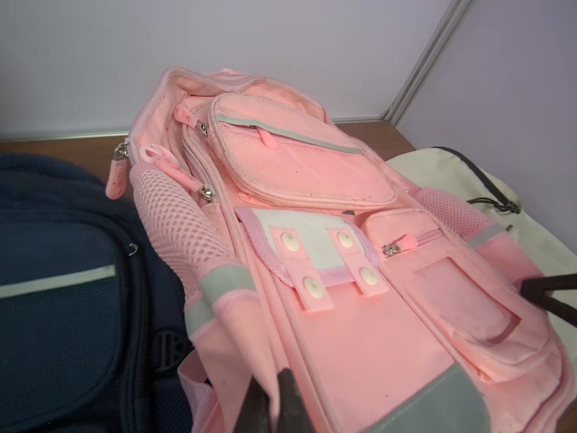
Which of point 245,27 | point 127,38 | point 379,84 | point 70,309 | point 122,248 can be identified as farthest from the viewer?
point 379,84

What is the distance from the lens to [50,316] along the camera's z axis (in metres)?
0.19

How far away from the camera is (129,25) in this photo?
330mm

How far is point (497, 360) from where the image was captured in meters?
0.16

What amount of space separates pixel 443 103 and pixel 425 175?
22.5cm

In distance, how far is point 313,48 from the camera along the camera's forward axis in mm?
477

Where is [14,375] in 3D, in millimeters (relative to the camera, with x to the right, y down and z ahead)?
(-213, 116, 168)

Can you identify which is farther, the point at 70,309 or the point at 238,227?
the point at 70,309

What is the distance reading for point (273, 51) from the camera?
1.461 ft

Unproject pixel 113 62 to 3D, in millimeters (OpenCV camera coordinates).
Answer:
(-268, -219, 350)

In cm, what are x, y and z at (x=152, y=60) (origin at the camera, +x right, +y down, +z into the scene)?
(-21.8, -23.1, 37.1)

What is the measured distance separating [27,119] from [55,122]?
34mm

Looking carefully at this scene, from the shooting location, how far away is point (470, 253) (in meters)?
0.24

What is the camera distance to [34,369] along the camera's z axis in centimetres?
17.3

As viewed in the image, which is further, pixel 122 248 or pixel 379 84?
pixel 379 84

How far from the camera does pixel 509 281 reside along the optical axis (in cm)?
24.2

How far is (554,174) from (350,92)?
40.2 centimetres

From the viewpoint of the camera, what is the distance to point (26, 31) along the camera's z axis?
29.3 cm

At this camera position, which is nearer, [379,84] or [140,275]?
[140,275]

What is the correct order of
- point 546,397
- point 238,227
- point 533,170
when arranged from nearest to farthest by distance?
1. point 238,227
2. point 546,397
3. point 533,170

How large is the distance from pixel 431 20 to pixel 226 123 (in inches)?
23.52

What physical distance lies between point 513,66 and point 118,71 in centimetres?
69.9

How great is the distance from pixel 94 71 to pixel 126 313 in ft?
1.15
